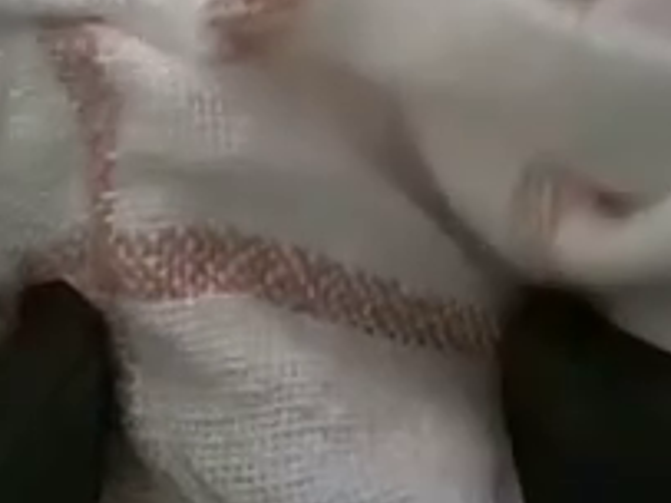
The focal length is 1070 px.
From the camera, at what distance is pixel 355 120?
0.278ft

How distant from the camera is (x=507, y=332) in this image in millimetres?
106

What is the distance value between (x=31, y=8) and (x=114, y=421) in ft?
0.124

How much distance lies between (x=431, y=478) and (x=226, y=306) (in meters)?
0.021

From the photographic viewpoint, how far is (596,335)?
9.7cm

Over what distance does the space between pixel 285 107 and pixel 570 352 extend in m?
0.032

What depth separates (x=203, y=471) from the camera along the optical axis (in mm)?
85

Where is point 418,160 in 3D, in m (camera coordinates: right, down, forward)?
(0.006, -0.007, 0.086)

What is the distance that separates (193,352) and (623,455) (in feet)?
0.109

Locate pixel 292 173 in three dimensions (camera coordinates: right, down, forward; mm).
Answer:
(-4, -6, 84)

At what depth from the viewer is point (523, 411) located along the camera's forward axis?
0.336ft

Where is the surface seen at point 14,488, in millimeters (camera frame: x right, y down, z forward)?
(-21, 15, 69)

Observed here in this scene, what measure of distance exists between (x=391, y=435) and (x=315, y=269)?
1.4 cm

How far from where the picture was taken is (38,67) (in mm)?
82

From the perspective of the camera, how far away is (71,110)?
0.083m

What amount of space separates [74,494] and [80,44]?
0.118 feet

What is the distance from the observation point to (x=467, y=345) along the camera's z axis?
0.094 m

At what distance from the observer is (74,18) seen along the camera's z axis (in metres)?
0.080
